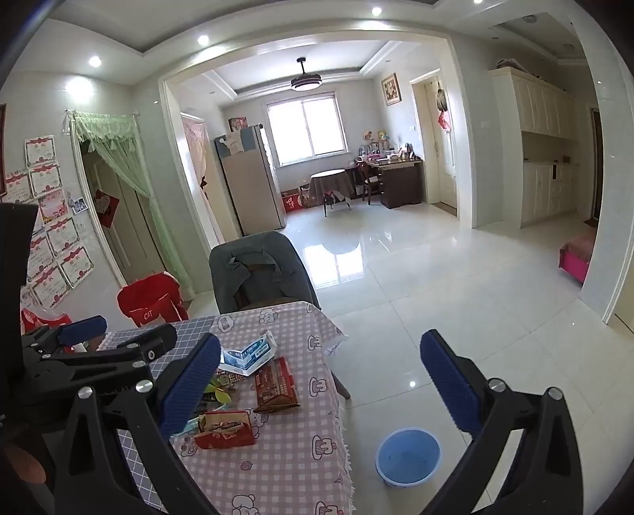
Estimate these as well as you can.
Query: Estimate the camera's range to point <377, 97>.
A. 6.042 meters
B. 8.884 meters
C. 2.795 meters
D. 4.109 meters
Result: D.
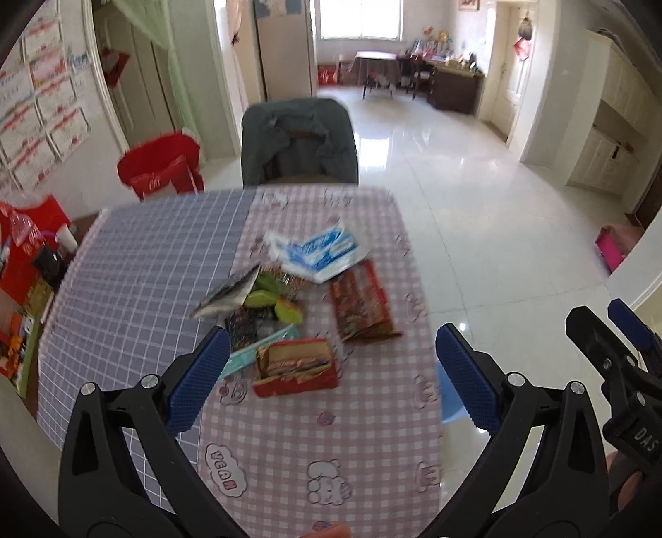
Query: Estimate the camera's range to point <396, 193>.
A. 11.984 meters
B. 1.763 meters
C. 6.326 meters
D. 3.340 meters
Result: B.
